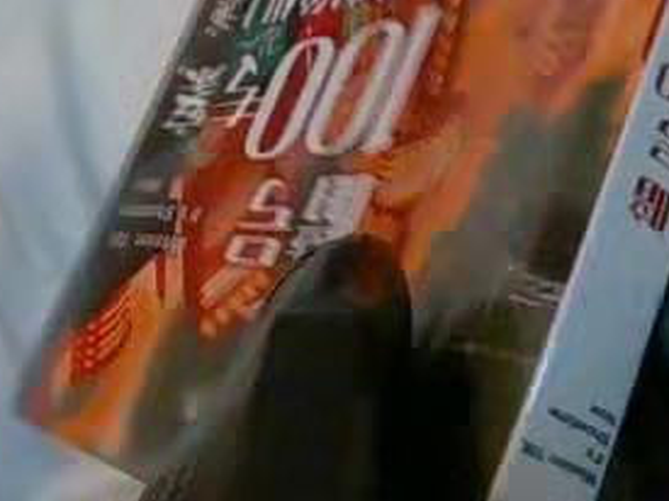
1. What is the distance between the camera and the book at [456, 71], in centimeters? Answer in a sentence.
From the viewpoint of this photo, the book at [456, 71] is 12.5 centimeters away.
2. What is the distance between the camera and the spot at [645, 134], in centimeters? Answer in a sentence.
From the viewpoint of this photo, the spot at [645, 134] is 8.8 centimeters away.
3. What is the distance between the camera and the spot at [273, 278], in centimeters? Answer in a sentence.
From the viewpoint of this photo, the spot at [273, 278] is 14.4 centimeters away.
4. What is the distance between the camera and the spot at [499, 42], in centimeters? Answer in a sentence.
From the viewpoint of this photo, the spot at [499, 42] is 11.8 centimeters away.
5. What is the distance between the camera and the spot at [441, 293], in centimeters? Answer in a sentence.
From the viewpoint of this photo, the spot at [441, 293] is 10.0 centimeters away.
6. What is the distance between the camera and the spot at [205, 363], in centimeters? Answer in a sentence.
From the viewpoint of this photo, the spot at [205, 363] is 15.1 centimeters away.
